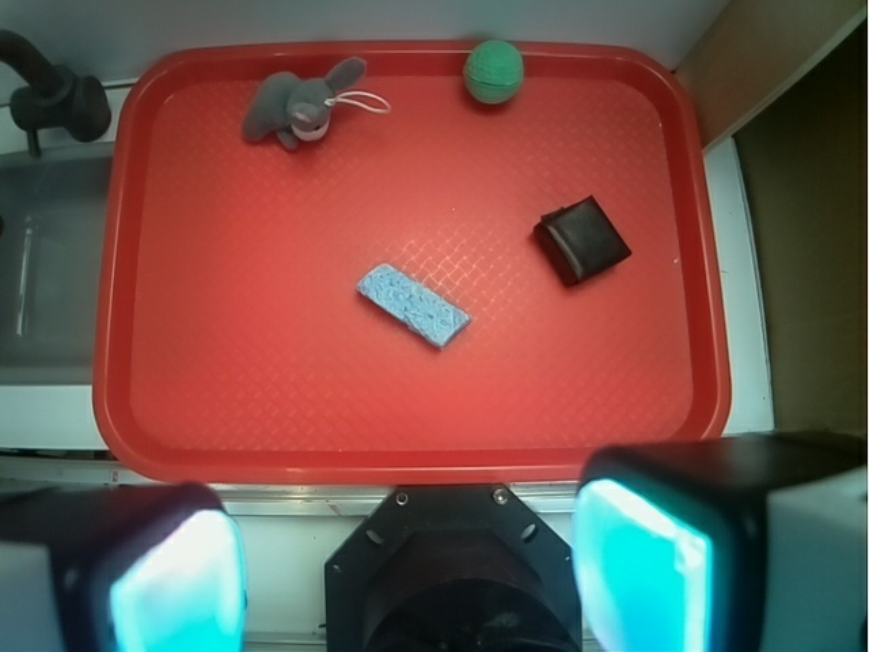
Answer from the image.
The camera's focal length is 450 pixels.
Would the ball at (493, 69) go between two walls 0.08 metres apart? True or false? true
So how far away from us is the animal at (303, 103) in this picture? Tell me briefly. It's 0.284 metres away.
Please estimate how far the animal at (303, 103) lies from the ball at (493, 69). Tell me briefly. Approximately 0.133 metres.
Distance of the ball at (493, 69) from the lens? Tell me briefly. Around 0.305 metres.
